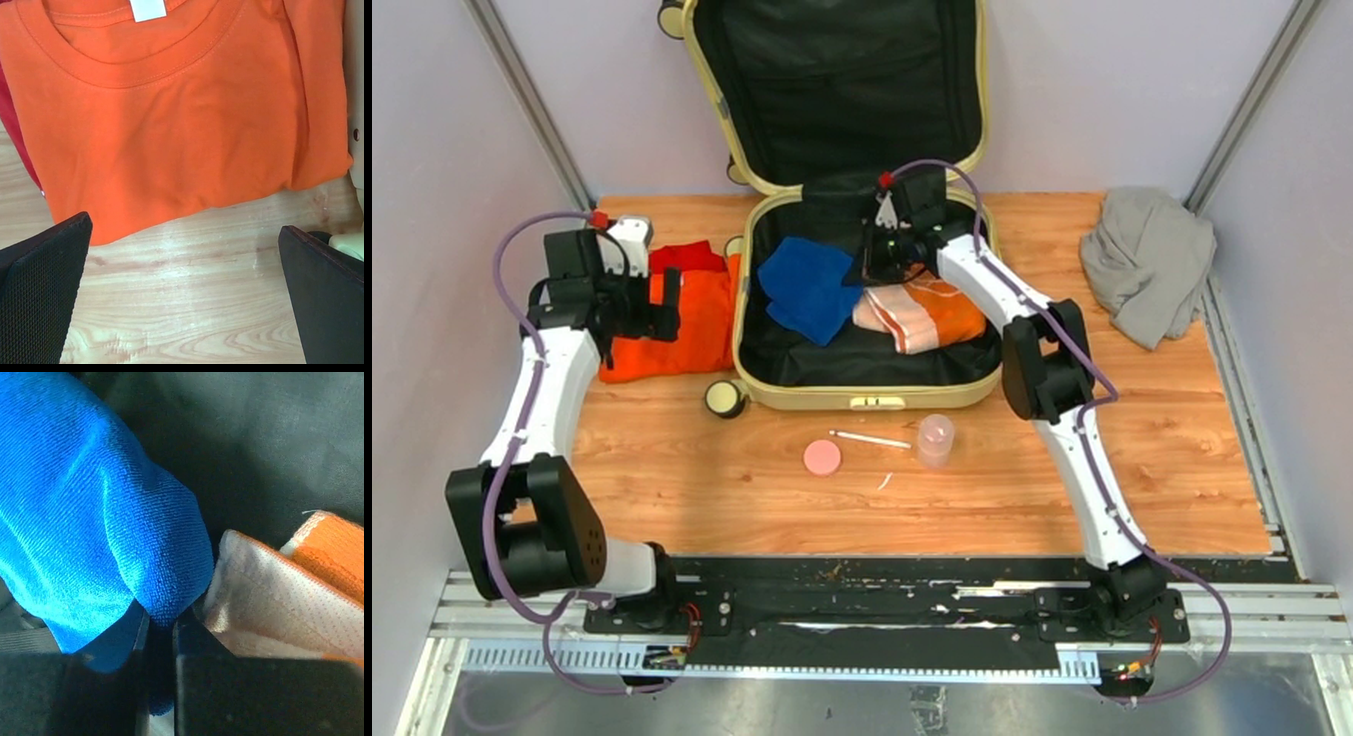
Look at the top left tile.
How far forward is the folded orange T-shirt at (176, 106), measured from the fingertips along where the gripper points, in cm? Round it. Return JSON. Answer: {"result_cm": 14}
